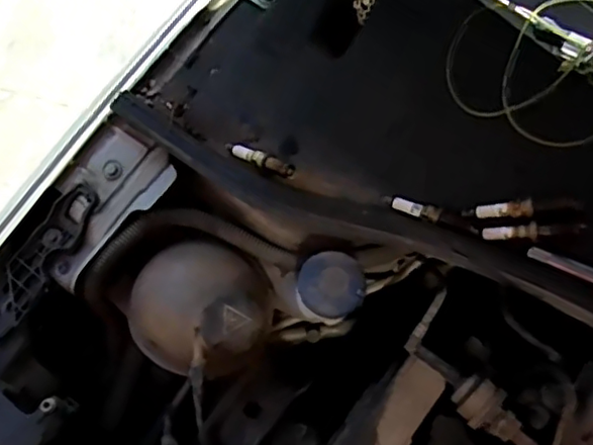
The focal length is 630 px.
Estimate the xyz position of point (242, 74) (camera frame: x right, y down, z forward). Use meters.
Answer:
(-0.051, -0.141, 0.593)

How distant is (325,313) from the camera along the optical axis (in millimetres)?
526

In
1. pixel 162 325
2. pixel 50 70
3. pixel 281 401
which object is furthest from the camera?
pixel 50 70

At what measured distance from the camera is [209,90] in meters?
0.596

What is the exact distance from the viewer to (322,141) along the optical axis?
1.803ft

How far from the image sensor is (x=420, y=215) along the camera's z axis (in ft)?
1.659

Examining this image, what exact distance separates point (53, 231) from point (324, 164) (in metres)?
0.282

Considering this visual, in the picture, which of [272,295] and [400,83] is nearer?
[400,83]

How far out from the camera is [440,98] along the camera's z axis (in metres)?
0.512

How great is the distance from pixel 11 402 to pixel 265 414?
245 millimetres

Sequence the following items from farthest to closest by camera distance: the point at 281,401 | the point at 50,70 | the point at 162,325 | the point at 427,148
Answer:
the point at 50,70
the point at 281,401
the point at 162,325
the point at 427,148

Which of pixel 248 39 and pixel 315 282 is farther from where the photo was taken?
pixel 248 39

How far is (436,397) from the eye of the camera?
1.770 feet

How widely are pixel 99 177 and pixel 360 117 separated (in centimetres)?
25.8

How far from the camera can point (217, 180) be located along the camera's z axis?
0.562m

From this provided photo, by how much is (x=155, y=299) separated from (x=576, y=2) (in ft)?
1.448

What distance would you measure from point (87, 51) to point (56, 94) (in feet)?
0.426

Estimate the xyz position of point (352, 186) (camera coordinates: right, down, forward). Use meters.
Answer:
(0.047, -0.030, 0.530)

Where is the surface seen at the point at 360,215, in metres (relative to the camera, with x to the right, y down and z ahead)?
(0.053, -0.005, 0.521)

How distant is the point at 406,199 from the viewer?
0.510 meters

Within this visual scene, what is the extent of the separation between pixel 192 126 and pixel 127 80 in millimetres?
88

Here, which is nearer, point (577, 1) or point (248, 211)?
point (577, 1)

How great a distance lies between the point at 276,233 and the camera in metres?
0.607
